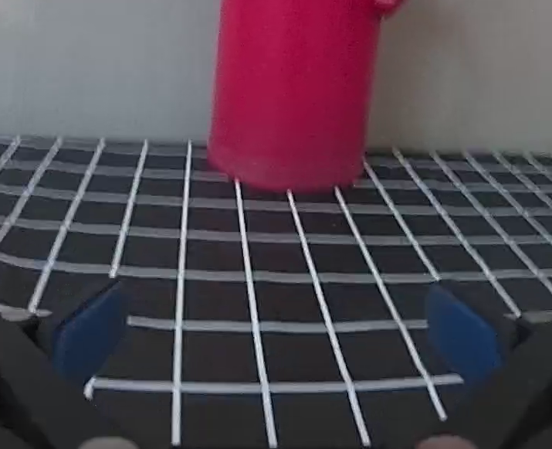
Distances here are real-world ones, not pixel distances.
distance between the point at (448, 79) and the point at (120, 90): 33 cm.
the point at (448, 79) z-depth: 56 cm.
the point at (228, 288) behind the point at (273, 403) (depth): 8 cm.
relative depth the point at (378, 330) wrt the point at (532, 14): -23 cm.
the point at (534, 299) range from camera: 34 cm.
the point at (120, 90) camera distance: 52 cm.
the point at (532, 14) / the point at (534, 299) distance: 35 cm.
